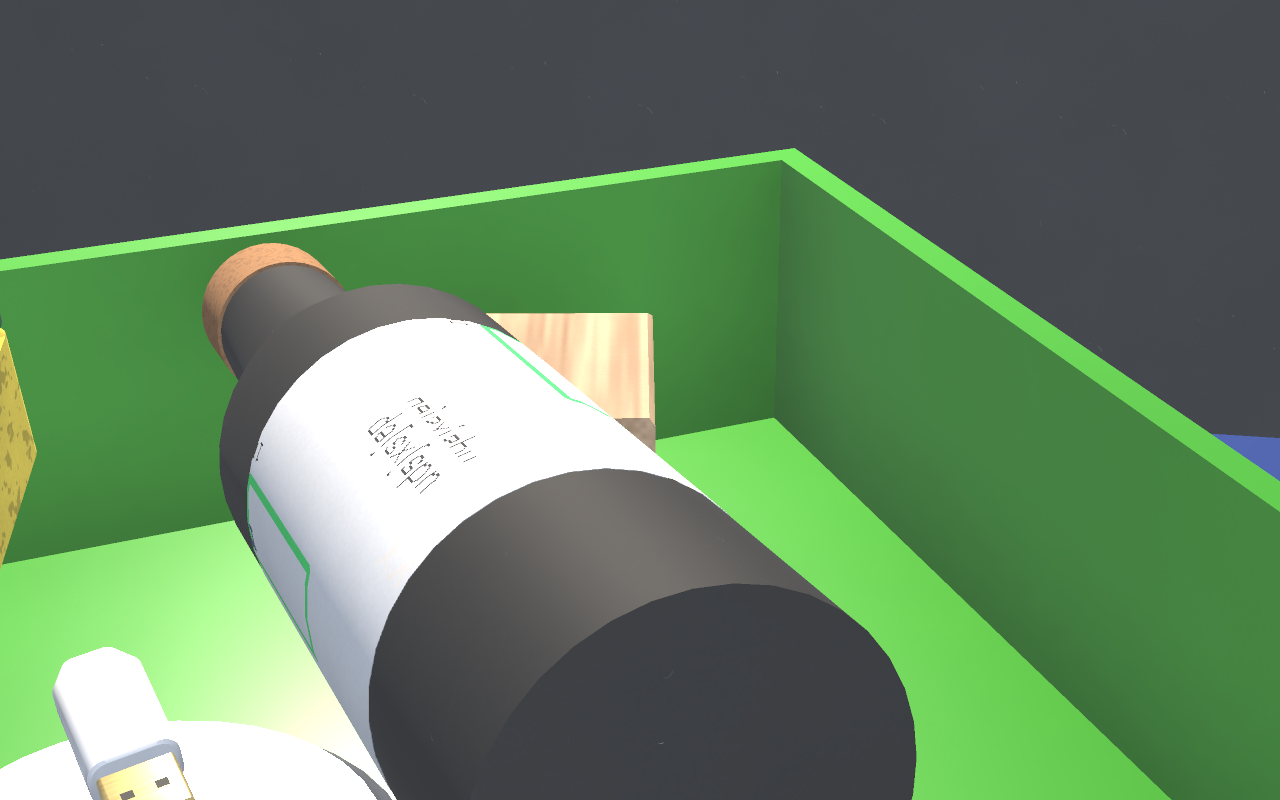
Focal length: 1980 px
Looking through the camera, the bottle near <522, 567> is about 24.3 cm away.
Measured in 3D, the distance from the spot at <221, 799> to the bottle near <522, 567> is 10.7 cm.
The z-distance from the camera to the spot at <879, 356> is 46.2 cm.
From the viewpoint of this photo, the spot at <1126, 625> is 38.4 cm away.
The distance between the lens and the spot at <515, 598> is 23.8 cm.
